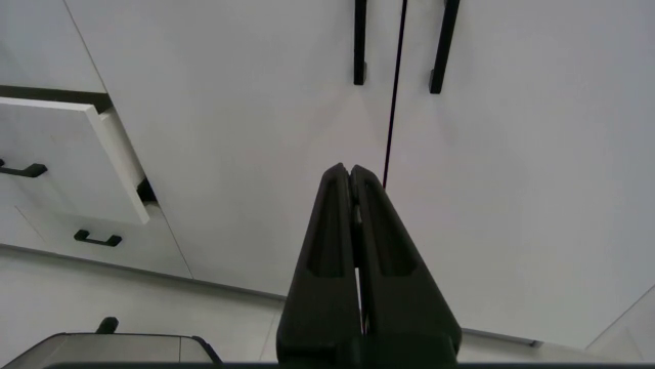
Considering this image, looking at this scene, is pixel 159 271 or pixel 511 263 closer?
pixel 511 263

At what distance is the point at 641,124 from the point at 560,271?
245 mm

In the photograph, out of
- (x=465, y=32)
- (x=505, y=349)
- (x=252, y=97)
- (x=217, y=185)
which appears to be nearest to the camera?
(x=465, y=32)

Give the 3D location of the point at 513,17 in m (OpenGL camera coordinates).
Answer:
(0.170, 0.157, -0.298)

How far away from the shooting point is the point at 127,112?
0.47 metres

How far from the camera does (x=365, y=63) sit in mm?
352

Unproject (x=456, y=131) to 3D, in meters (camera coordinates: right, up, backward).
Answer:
(0.150, 0.066, -0.380)

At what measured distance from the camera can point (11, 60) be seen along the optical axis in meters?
0.45

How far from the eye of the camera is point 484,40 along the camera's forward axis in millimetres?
315

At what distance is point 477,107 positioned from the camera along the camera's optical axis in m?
0.36

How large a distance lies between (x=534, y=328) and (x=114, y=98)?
78.3 cm

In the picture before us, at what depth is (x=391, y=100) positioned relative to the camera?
1.224 feet

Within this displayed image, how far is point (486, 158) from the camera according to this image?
0.40 meters

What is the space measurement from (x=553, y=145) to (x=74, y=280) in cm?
106.2

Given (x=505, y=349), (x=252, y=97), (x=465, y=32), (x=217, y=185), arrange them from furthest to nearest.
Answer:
1. (x=505, y=349)
2. (x=217, y=185)
3. (x=252, y=97)
4. (x=465, y=32)

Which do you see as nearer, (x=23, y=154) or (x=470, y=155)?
(x=470, y=155)

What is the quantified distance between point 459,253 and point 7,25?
69.0 cm

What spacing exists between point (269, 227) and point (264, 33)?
1.028 feet

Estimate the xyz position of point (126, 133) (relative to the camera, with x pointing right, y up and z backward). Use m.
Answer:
(-0.302, 0.084, -0.497)

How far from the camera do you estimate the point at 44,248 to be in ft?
2.60

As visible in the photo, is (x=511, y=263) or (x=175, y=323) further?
(x=175, y=323)

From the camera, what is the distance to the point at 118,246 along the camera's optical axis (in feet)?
2.33

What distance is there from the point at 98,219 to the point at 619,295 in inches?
35.97
